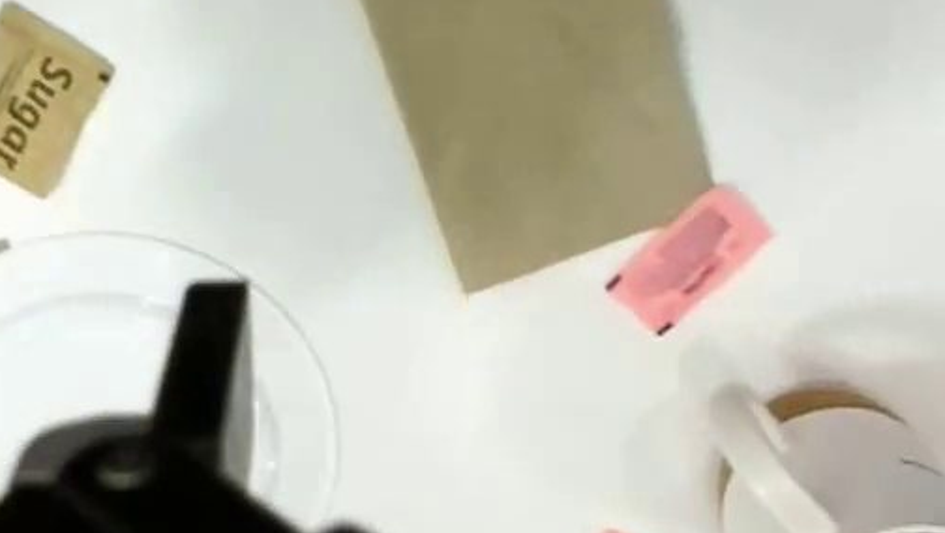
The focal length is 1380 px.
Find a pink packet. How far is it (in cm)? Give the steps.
Pixel: (711, 239)
Edge pixels: (631, 309), (750, 207)
Apparent size = sqrt((750 - 631)^2 + (309 - 207)^2) = 157 px
True size ≈ 6.2 cm
Depth = focal length * true size / apparent size = 1380 * 6.2 / 157 = 54.5 cm
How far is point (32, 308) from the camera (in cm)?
54.5
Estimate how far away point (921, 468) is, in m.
0.499
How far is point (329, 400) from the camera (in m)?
0.560
